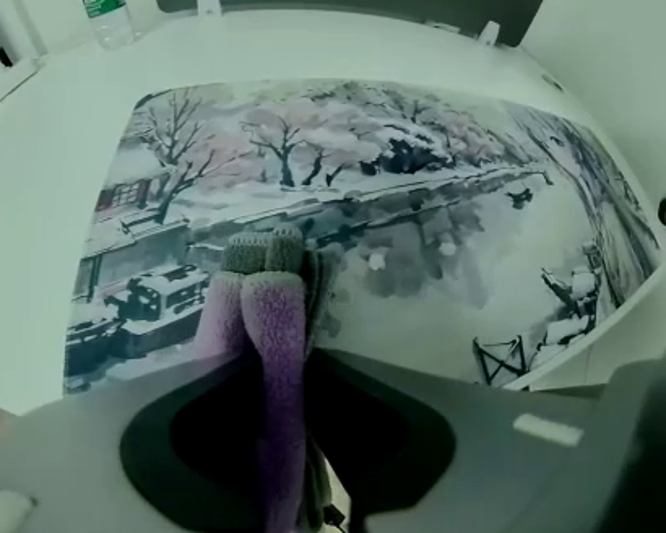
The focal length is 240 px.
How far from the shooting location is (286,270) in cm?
10.3

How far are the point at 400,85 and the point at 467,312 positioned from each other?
0.247 meters

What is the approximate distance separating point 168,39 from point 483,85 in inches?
18.95

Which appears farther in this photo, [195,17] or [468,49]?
[468,49]

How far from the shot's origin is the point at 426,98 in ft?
0.780

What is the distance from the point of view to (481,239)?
177 millimetres

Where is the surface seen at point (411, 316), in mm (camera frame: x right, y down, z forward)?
(46, 29, 146)

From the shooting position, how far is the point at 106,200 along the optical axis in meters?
0.126

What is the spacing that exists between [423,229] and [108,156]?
0.848ft

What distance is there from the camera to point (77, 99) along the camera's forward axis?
15.1 centimetres

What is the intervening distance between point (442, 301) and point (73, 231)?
0.841ft

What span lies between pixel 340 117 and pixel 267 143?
7.4 cm

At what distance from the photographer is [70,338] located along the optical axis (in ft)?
0.308

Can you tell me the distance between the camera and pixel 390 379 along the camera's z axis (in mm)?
77

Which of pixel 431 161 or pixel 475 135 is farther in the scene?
pixel 475 135

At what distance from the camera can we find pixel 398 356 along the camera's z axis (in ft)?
0.448

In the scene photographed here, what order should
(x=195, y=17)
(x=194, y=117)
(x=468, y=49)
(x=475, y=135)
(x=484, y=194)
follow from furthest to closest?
(x=468, y=49) → (x=195, y=17) → (x=475, y=135) → (x=484, y=194) → (x=194, y=117)

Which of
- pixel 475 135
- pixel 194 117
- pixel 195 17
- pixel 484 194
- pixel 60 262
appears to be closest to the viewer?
pixel 60 262

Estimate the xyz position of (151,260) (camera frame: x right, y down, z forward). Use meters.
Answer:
(-0.108, -0.001, 0.122)

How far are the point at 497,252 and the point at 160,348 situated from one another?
0.762 feet

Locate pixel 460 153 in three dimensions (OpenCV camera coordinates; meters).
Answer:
(0.123, -0.101, 0.210)

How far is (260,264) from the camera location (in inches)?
4.01

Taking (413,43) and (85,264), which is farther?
(413,43)
